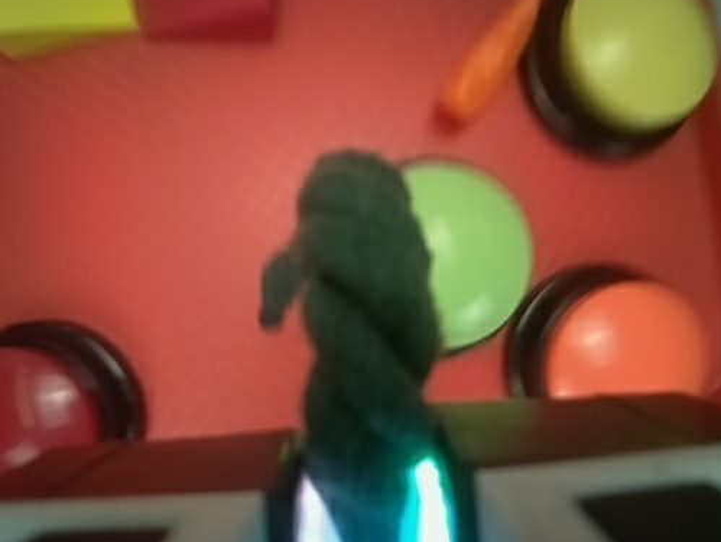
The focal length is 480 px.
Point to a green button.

column 476, row 250

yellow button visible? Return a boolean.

true

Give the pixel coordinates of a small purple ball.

I don't see the small purple ball anywhere in the frame.

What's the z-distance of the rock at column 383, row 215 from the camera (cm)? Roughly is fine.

I don't see any rock in this image.

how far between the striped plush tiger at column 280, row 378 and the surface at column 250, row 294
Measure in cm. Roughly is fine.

There isn't a striped plush tiger in this view.

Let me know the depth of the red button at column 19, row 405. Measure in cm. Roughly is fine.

18 cm

